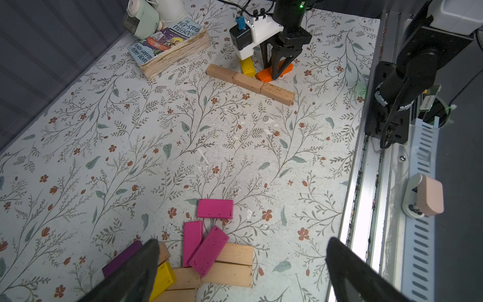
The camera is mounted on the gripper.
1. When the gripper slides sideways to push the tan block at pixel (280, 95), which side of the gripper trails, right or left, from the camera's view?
left
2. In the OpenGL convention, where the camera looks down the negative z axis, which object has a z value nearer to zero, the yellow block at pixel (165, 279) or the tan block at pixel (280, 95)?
the yellow block
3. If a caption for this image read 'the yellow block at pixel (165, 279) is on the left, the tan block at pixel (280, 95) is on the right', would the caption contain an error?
no
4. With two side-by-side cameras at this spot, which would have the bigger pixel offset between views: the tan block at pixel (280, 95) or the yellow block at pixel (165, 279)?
the yellow block
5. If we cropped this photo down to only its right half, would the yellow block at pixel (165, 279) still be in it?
no
